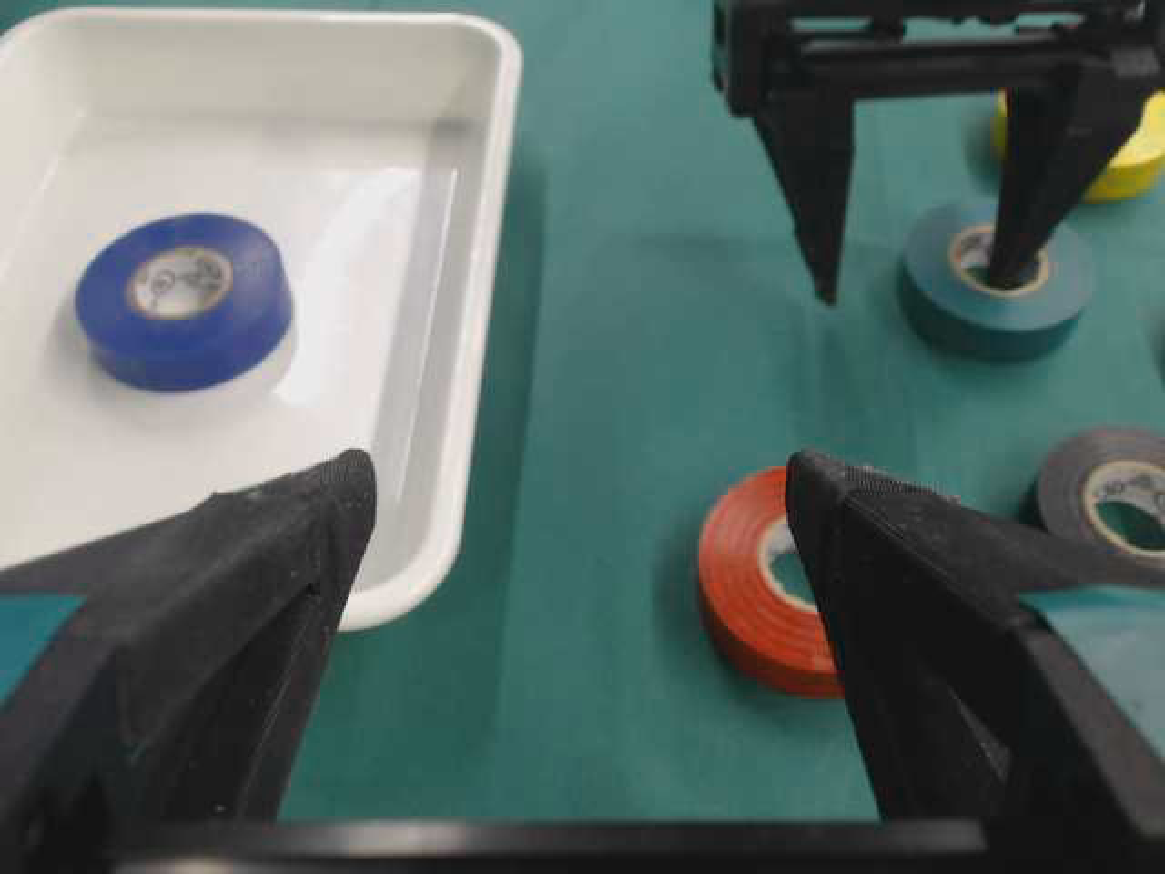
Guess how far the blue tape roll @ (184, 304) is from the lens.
about 43.5 cm
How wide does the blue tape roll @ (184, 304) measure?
about 7.2 cm
